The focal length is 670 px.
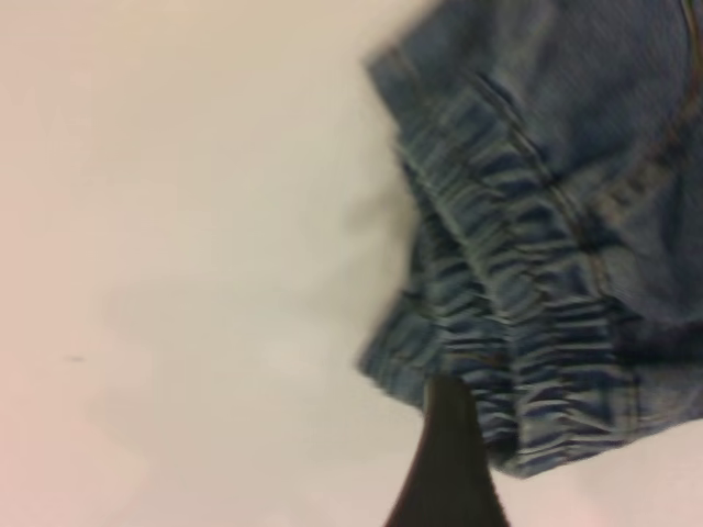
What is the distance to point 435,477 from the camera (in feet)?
0.30

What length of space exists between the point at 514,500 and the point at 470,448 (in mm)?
315

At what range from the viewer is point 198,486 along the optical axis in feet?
1.48

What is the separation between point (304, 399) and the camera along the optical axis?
415 mm

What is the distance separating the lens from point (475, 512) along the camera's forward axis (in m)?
0.08

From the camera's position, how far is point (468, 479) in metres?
0.09

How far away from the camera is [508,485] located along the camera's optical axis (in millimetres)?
388

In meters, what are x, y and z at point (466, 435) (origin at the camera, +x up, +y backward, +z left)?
(-0.025, -0.103, -0.016)

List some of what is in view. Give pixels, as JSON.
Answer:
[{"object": "waistband", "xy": [516, 329]}]

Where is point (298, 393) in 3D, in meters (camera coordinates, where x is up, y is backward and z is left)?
(-0.075, -0.416, 0.038)

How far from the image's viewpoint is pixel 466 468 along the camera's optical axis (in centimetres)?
9.4

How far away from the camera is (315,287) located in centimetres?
39.8
